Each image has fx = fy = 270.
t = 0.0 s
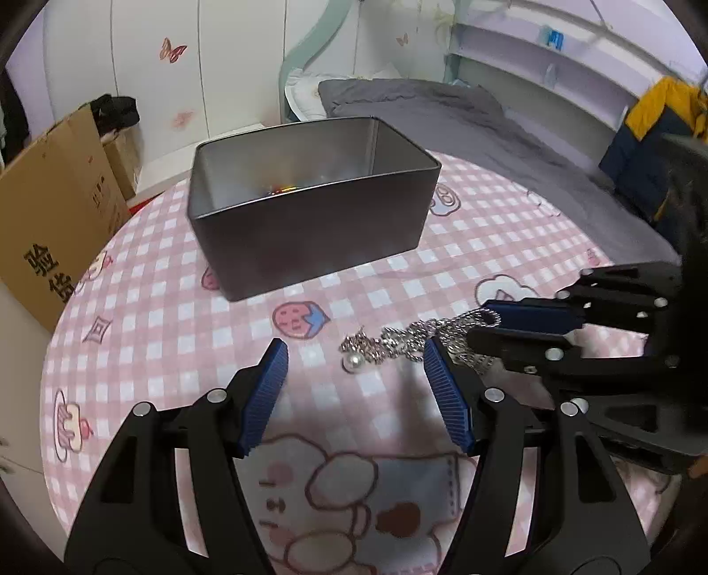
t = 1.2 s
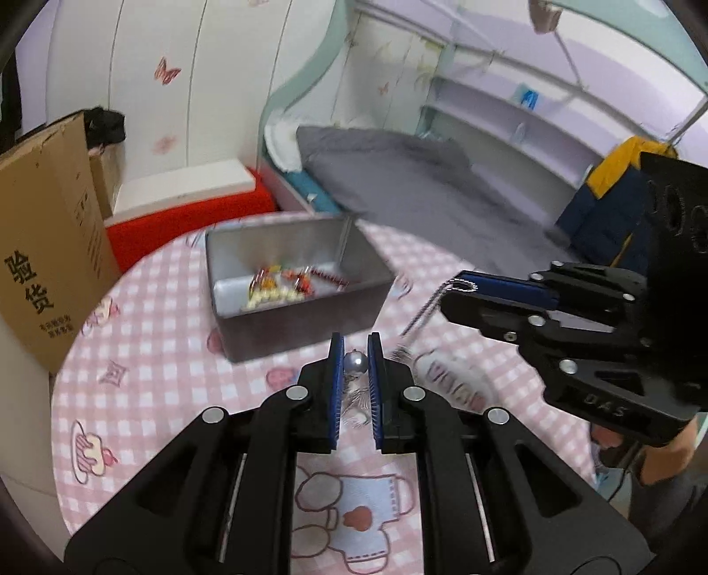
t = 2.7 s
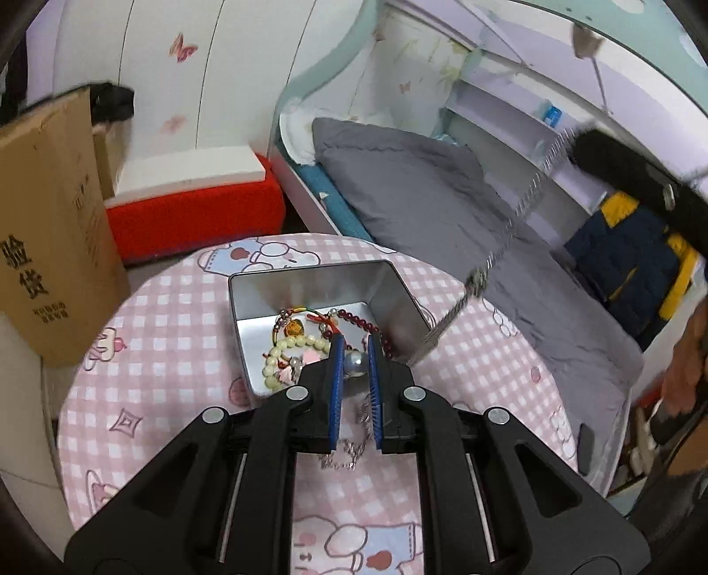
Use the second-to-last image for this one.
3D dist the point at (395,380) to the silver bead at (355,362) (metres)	0.03
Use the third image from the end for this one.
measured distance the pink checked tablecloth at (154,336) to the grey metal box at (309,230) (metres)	0.12
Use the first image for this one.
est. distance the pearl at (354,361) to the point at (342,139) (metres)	0.17
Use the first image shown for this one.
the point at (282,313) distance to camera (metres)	0.15
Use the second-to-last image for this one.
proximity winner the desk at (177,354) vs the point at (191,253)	desk at (177,354)
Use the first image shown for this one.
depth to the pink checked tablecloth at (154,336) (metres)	0.13
